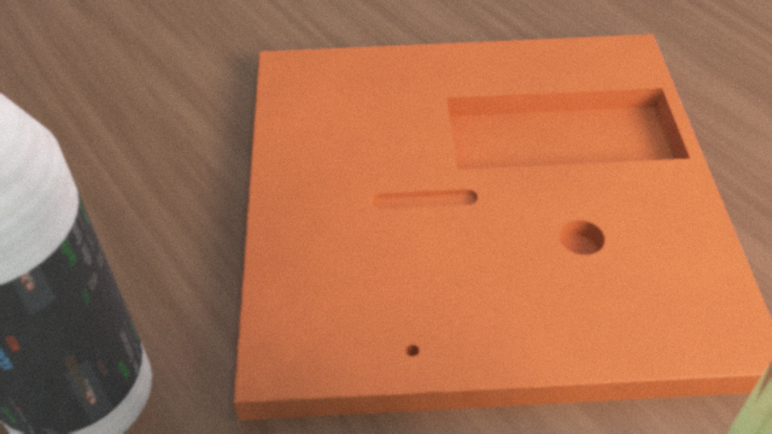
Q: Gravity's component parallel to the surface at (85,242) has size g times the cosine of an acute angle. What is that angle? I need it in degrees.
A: 0
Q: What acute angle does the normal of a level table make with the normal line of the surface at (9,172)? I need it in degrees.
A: 68
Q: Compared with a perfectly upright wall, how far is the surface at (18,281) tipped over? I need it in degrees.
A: 1
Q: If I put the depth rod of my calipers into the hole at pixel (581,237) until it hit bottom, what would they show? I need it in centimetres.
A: 0.9
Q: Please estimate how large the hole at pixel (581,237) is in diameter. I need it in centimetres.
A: 1.8
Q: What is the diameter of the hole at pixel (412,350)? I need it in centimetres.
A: 0.5
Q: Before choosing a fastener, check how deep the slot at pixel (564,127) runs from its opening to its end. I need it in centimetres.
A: 1.1
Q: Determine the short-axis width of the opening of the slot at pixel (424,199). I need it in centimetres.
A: 0.9
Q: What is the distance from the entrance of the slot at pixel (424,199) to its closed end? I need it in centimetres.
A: 0.3
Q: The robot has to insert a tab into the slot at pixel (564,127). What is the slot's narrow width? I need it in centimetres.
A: 4.5
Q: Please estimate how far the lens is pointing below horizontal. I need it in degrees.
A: 49
